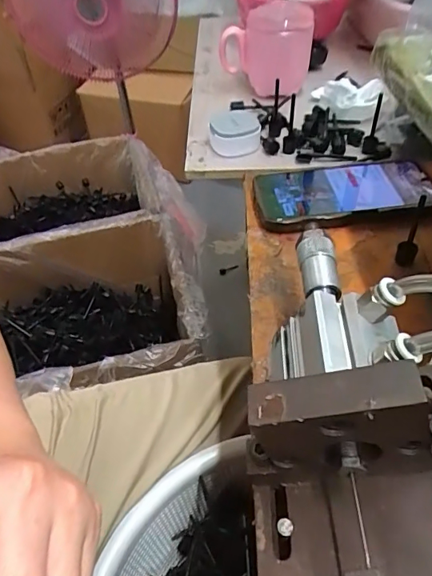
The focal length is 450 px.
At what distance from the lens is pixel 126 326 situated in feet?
2.85

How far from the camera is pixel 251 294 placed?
0.36 metres

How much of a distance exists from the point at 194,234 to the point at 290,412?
0.85 m

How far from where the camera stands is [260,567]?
21.6 centimetres

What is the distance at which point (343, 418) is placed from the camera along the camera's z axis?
0.593ft

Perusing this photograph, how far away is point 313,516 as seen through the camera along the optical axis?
0.22 meters

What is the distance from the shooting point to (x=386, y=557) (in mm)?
202

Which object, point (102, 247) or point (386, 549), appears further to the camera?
point (102, 247)

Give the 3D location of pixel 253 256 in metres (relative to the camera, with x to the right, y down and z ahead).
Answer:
(0.032, -0.027, 0.389)

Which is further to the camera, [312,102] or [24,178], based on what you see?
[24,178]

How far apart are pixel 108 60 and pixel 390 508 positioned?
112.9 centimetres

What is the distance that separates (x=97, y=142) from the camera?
1080 millimetres

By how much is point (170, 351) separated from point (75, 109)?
137.0 centimetres

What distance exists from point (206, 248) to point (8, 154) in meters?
0.61

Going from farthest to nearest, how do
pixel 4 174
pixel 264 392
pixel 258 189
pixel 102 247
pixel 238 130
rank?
pixel 4 174 > pixel 102 247 > pixel 238 130 > pixel 258 189 > pixel 264 392

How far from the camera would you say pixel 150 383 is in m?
0.48

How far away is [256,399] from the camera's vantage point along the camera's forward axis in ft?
0.64

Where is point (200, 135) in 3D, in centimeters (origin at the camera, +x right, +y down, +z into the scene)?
(-1.8, -17.2, 51.4)

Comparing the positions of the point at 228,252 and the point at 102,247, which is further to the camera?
the point at 228,252

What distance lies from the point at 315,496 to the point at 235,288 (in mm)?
1104

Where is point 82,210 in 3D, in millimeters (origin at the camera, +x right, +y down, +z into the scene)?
(-302, -175, 1029)

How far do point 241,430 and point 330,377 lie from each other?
29.7 centimetres

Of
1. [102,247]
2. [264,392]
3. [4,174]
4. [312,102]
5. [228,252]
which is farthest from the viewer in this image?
[228,252]
